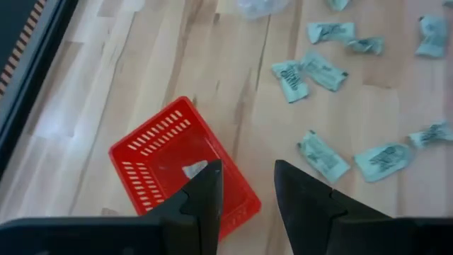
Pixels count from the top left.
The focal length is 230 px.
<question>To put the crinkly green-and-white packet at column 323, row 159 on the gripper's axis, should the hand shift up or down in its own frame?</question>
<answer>It's down.</answer>
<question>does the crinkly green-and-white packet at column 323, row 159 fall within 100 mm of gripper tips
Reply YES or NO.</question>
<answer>NO.</answer>
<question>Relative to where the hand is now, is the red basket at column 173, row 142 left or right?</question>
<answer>Left, as far as I can tell.</answer>
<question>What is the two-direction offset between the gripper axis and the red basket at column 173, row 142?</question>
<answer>Shift 0.085 m to the left and 0.066 m down.</answer>
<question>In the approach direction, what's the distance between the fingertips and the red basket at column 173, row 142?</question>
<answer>Still 0.189 m.</answer>
